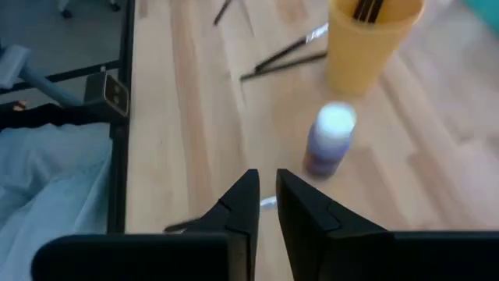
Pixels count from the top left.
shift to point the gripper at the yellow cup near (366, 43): 0.10 m right, then 0.06 m up
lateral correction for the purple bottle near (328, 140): 0.05 m right
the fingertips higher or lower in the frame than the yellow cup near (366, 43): lower
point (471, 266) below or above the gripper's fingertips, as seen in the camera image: below
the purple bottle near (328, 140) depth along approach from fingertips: 0.08 m
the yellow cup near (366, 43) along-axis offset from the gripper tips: 0.15 m
